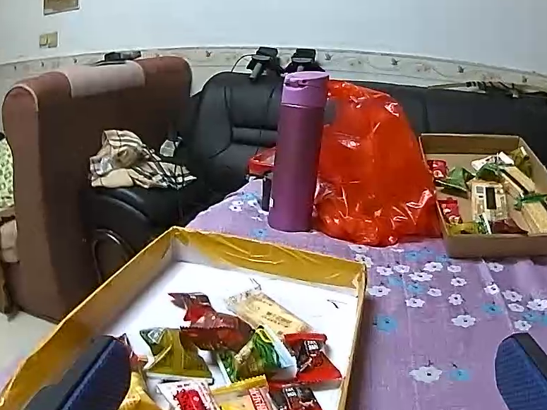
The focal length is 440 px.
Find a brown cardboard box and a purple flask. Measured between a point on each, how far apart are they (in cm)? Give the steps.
Brown cardboard box: pixel (510, 245), depth ~ 54.0 cm
Purple flask: pixel (298, 154), depth ~ 59.3 cm
Difference across the image ~ 31.1 cm
Depth difference = 59.3 - 54.0 = 5.3 cm
Distance = sqrt(difference across the image**2 + depth difference**2) = sqrt(31.1**2 + 5.3**2) = 31.5 cm
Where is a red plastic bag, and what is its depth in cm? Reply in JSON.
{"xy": [376, 164], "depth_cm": 59.5}
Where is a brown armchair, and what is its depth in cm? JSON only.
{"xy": [80, 157], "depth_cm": 137.1}
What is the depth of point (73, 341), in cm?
31.9
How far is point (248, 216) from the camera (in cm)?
64.3
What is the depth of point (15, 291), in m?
1.461
